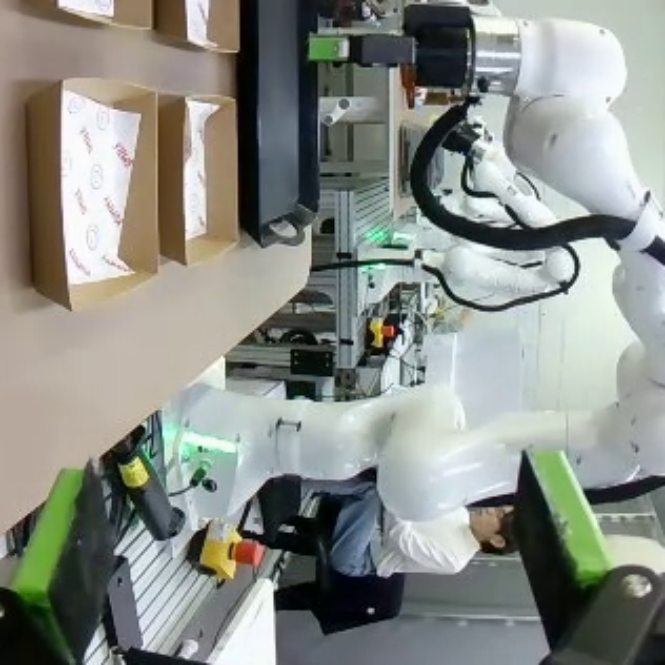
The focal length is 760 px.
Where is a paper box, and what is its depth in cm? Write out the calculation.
Location: (66, 173)
Opposite edges: (91, 78), (94, 303)
Size in pixels = √((94 - 91)² + (303 - 78)²) = 225 px
True size ≈ 15.8 cm
Depth = focal length · true size / size in pixels = 760 · 15.8 / 225 = 53.4 cm
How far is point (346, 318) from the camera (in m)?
2.54
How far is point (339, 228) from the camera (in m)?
2.54
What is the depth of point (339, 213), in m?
2.56
